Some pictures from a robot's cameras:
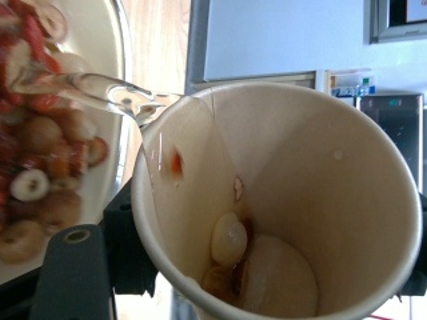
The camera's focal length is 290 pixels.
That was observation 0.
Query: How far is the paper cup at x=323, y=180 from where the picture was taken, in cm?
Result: 10.3 cm
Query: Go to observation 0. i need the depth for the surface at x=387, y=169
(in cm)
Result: 7.6 cm
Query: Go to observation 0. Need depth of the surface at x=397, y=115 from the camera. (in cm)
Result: 150.3 cm
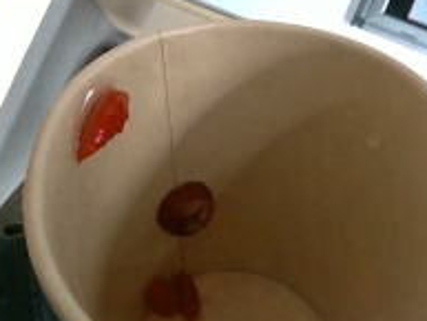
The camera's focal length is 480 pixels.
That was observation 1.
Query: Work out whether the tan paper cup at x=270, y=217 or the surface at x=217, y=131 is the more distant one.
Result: the tan paper cup at x=270, y=217
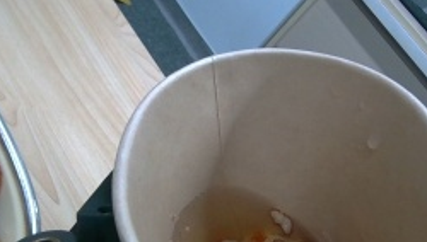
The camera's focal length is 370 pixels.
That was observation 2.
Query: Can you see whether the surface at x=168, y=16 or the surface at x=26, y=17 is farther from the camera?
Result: the surface at x=168, y=16
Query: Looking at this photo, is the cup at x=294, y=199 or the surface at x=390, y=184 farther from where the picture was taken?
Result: the cup at x=294, y=199
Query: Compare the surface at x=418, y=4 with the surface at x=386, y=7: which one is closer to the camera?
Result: the surface at x=386, y=7
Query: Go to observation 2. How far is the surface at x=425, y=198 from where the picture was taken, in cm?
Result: 7.7 cm
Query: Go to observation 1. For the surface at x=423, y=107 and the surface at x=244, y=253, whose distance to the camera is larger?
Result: the surface at x=244, y=253
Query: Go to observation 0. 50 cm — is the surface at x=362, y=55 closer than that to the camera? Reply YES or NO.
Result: NO
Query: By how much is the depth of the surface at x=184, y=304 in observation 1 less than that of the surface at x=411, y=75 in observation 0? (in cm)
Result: 114.6 cm
